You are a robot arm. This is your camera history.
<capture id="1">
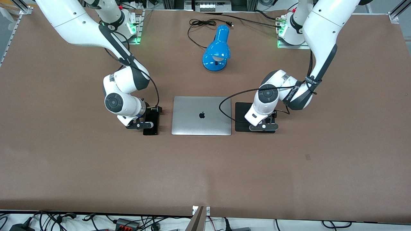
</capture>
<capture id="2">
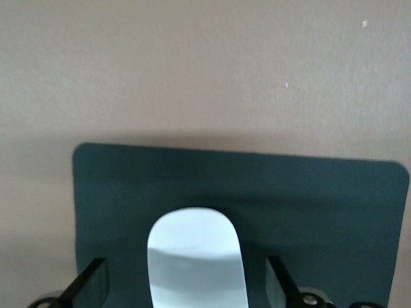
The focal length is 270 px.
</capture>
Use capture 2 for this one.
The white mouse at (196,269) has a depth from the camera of 15.5 cm.
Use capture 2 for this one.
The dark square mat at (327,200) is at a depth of 15.9 cm.
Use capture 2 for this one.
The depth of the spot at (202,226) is 15.8 cm.
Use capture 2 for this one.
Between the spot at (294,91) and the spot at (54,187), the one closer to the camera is the spot at (294,91).
